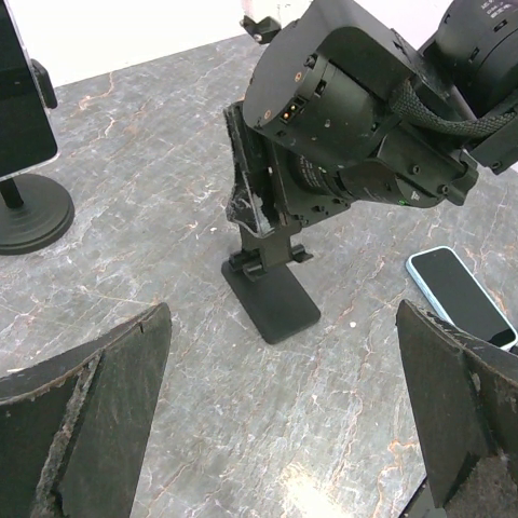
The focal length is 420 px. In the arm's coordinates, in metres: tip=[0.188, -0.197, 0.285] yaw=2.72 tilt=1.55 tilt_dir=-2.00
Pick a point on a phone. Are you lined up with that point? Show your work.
Phone: pixel (459, 299)
Spot straight below the gripper: (232, 476)
Gap right in the picture ≈ 0.260 m
Gap up in the picture ≈ 0.202 m
Picture right, in the arm's axes = (cos(yaw), sin(yaw)) = (cos(2.72), sin(2.72)) = (-0.912, 0.409)
Picture up, in the arm's axes = (-sin(yaw), cos(yaw)) = (-0.409, -0.912)
Move = gap right × picture right + gap up × picture up = 0.260 × (-0.912, 0.409) + 0.202 × (-0.409, -0.912) = (-0.320, -0.078) m
New position = tip + move = (0.188, -0.197) + (-0.320, -0.078) = (-0.132, -0.275) m
Distance to move = √((-0.320)² + (-0.078)²) = 0.329 m
Lined up (within 0.02 m)? 0.329 ≥ 0.02, so no
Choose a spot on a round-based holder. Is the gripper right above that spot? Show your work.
Round-based holder: pixel (8, 218)
Spot straight below the gripper: (232, 476)
Gap right in the picture ≈ -0.263 m
Gap up in the picture ≈ 0.239 m
Picture right, in the arm's axes = (cos(yaw), sin(yaw)) = (cos(2.72), sin(2.72)) = (-0.912, 0.409)
Picture up, in the arm's axes = (-sin(yaw), cos(yaw)) = (-0.409, -0.912)
Move = gap right × picture right + gap up × picture up = -0.263 × (-0.912, 0.409) + 0.239 × (-0.409, -0.912) = (0.142, -0.326) m
New position = tip + move = (0.188, -0.197) + (0.142, -0.326) = (0.330, -0.523) m
Distance to move = √(0.142² + (-0.326)²) = 0.356 m
Lined up (within 0.02 m)? 0.356 ≥ 0.02, so no
